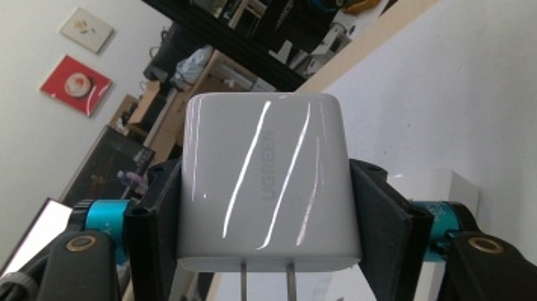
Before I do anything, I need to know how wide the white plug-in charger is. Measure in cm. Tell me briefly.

The white plug-in charger is approximately 4.9 cm in width.

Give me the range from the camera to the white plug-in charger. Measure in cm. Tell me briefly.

From the viewpoint of this photo, the white plug-in charger is 9.0 cm away.

